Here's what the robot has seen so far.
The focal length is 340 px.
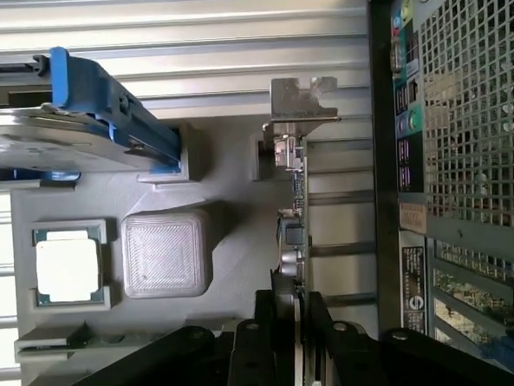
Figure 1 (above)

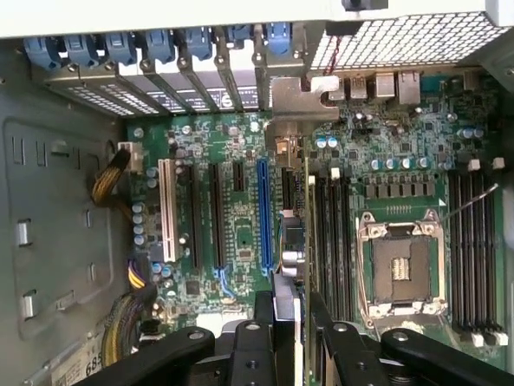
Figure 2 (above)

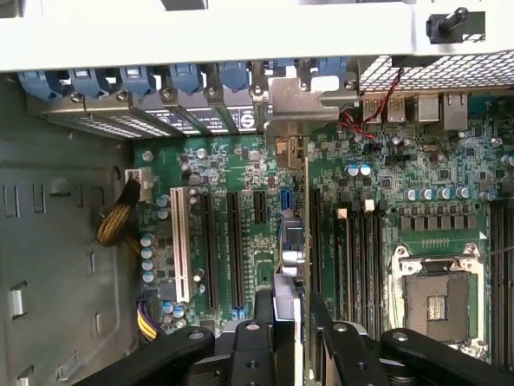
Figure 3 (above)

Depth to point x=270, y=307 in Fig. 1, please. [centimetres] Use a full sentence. The camera sees point x=270, y=307 in Fig. 1 at a depth of 12.8 cm.
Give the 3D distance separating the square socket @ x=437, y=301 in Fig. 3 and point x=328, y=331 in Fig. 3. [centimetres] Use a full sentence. The Euclidean distance from the square socket @ x=437, y=301 in Fig. 3 to point x=328, y=331 in Fig. 3 measures 20.5 cm.
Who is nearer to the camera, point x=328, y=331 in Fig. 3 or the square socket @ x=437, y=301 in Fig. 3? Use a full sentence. From the camera's viewpoint, the closer of point x=328, y=331 in Fig. 3 and the square socket @ x=437, y=301 in Fig. 3 is point x=328, y=331 in Fig. 3.
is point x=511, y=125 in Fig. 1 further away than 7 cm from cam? Yes.
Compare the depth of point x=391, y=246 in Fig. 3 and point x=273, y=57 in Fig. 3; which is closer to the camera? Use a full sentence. Between point x=273, y=57 in Fig. 3 and point x=391, y=246 in Fig. 3, the nearer to the camera turns out to be point x=273, y=57 in Fig. 3.
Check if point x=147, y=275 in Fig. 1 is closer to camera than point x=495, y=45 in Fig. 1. Yes.
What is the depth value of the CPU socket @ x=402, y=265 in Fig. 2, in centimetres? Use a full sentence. The range from the camera to the CPU socket @ x=402, y=265 in Fig. 2 is 29.1 cm.
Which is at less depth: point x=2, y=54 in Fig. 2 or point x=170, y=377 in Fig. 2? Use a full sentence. When point x=2, y=54 in Fig. 2 and point x=170, y=377 in Fig. 2 are compared by distance to the camera, the closer is point x=170, y=377 in Fig. 2.
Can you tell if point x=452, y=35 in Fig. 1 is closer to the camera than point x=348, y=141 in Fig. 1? Yes.
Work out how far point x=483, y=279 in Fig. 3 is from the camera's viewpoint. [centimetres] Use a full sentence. Relative to the camera, point x=483, y=279 in Fig. 3 sits at a depth of 26.3 cm.
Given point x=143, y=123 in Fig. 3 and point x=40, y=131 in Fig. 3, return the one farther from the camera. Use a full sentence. Depth comparison of point x=143, y=123 in Fig. 3 and point x=40, y=131 in Fig. 3: the farther is point x=143, y=123 in Fig. 3.
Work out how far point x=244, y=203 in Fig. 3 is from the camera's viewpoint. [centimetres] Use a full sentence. The distance from the camera to point x=244, y=203 in Fig. 3 comes out to 26.4 cm.
